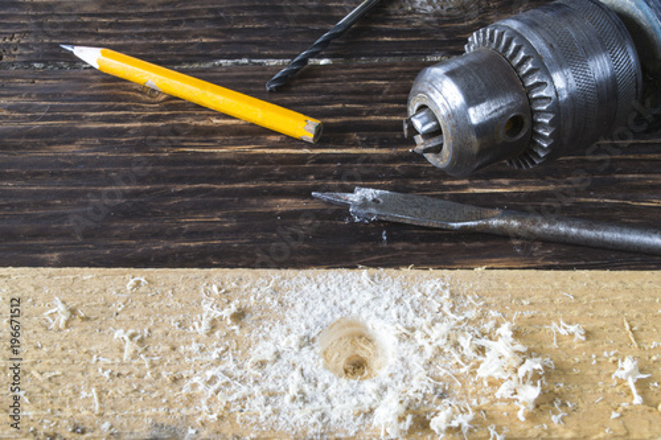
The distance between the lens and the surface at column 233, row 213 is 314 millimetres.
The drilled hole in wood near column 352, row 350 is at a depth of 271 millimetres.
The depth of the yellow pencil near column 201, row 93 is 337 millimetres.
The 3D distance between the surface at column 228, row 128 and the yellow pencil near column 201, row 93 comes to 16 millimetres.
